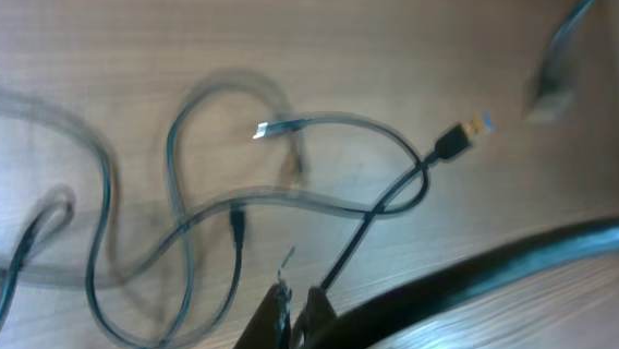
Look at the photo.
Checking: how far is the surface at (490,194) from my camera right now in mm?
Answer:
507 millimetres
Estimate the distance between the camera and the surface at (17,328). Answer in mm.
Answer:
264 millimetres
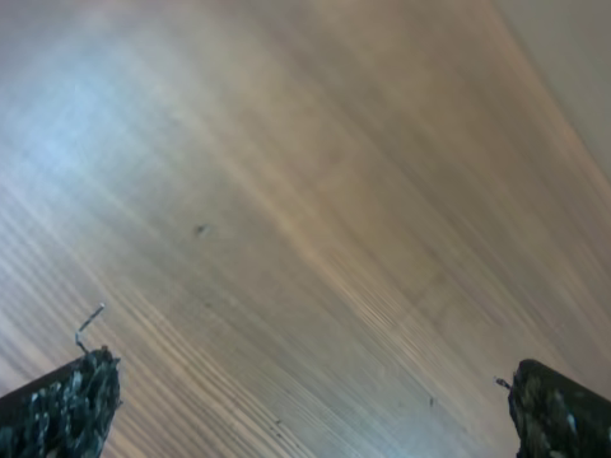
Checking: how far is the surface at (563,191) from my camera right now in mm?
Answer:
511 millimetres
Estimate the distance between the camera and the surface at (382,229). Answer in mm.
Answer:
417 millimetres
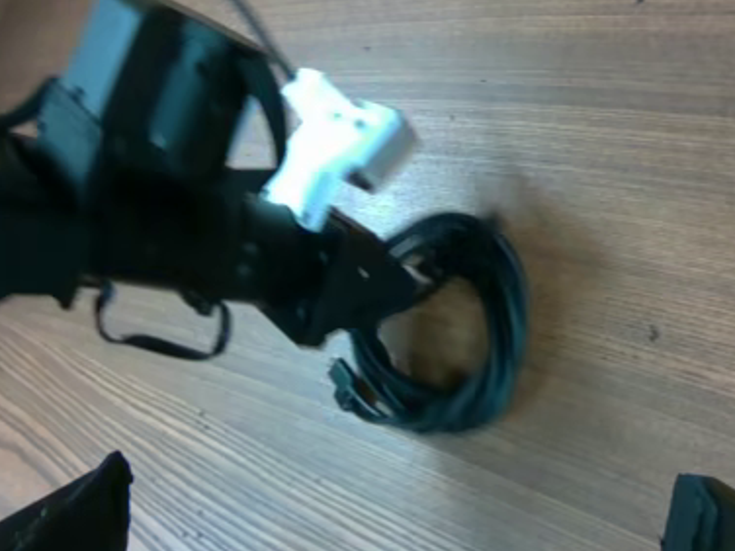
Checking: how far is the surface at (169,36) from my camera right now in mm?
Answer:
244 millimetres
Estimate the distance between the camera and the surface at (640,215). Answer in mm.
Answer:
359 millimetres
